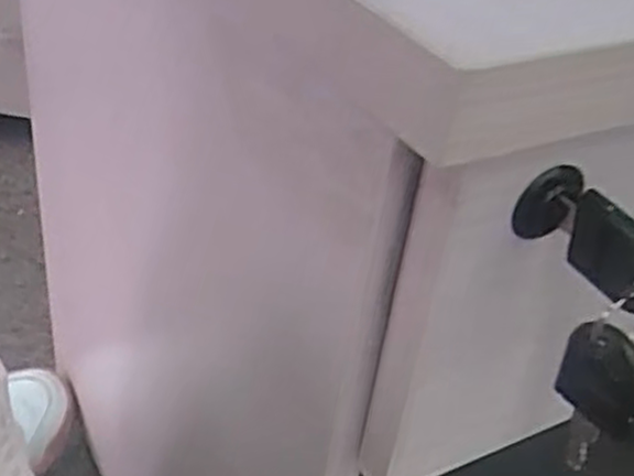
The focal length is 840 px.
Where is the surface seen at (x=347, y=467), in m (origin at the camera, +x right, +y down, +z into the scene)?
(0.011, 0.083, 0.305)

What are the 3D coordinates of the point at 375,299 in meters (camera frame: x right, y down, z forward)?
(0.018, 0.018, 0.253)

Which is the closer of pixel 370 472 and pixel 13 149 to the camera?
pixel 370 472

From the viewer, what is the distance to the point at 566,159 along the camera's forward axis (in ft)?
0.712

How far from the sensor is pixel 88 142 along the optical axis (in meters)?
0.540

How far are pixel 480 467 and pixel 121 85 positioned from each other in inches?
10.83

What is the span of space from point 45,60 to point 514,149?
42.4cm

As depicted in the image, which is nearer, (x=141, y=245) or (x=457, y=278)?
(x=457, y=278)

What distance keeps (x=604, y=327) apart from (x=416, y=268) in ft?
0.165

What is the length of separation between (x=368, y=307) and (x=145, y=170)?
24.9 centimetres

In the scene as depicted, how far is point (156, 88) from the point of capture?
1.362 feet

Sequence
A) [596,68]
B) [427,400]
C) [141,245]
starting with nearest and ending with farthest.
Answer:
[596,68], [427,400], [141,245]

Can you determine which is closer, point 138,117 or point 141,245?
point 138,117

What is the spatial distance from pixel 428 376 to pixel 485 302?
0.030m

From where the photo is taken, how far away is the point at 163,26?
14.47 inches

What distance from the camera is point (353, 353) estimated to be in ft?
0.925

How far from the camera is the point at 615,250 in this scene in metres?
0.210

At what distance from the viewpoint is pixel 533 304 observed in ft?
0.833

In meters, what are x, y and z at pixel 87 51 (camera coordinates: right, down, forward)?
(-0.134, -0.109, 0.489)

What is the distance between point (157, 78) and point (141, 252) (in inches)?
5.67

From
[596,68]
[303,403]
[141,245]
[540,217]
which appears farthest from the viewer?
[141,245]

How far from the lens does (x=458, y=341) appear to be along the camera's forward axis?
250 millimetres

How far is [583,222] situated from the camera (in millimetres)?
217
